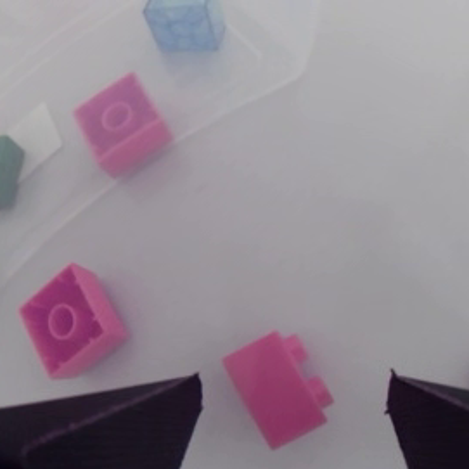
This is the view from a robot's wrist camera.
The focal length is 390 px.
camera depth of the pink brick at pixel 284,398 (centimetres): 11.1
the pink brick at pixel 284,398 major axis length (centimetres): 3.1
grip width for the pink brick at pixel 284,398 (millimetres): 19
